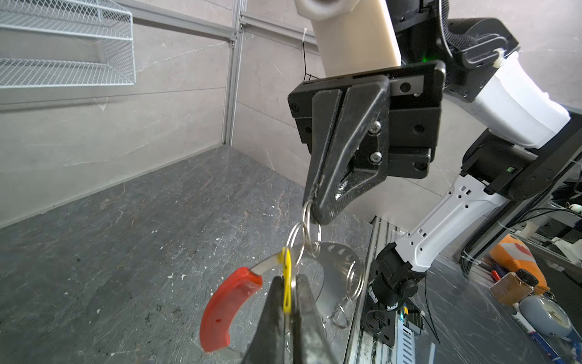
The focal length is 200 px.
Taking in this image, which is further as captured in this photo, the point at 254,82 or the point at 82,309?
the point at 254,82

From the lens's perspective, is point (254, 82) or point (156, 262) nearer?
point (156, 262)

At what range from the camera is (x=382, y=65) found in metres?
0.132

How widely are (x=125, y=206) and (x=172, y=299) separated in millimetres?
288

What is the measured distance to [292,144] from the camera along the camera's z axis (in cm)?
85.3

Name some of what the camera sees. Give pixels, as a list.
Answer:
- yellow key tag (285, 261)

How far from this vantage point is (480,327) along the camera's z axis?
511mm

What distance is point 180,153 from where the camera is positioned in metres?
0.771

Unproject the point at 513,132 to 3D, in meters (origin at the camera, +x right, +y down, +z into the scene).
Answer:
(0.304, -0.051, 0.278)

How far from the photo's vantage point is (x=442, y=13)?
175 millimetres

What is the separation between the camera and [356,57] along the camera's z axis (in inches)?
5.26

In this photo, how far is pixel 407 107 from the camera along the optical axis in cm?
13.2

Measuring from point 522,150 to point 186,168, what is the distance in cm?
83.6

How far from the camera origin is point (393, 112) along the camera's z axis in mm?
133

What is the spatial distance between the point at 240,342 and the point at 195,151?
66.0 cm

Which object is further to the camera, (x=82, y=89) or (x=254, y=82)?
(x=254, y=82)

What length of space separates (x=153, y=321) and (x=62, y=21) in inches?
20.57

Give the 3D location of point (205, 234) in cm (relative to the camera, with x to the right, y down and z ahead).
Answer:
(-22.2, 15.1, 52.7)
